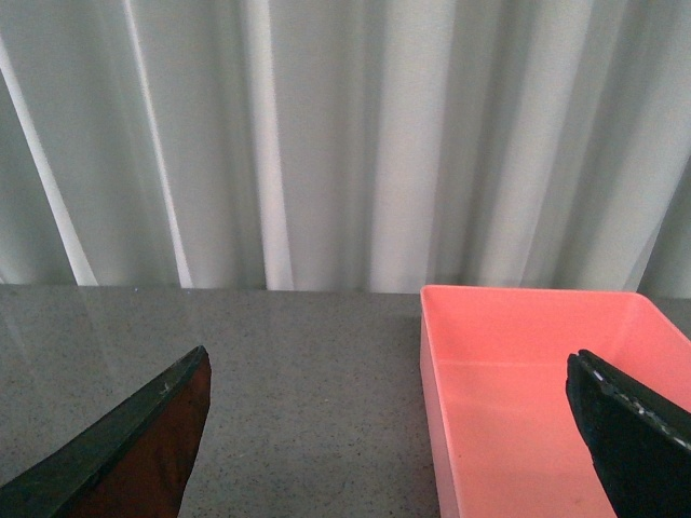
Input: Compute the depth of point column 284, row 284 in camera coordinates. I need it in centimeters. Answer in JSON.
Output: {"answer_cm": 66.2}
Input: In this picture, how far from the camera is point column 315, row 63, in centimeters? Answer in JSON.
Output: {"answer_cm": 50.4}
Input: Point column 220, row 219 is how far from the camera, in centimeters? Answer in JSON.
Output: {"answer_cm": 63.1}
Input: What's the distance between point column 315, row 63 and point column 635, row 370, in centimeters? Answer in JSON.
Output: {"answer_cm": 50.5}
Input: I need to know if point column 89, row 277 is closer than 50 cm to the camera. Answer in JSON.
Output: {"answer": false}
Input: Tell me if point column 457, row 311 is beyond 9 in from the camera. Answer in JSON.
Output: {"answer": true}
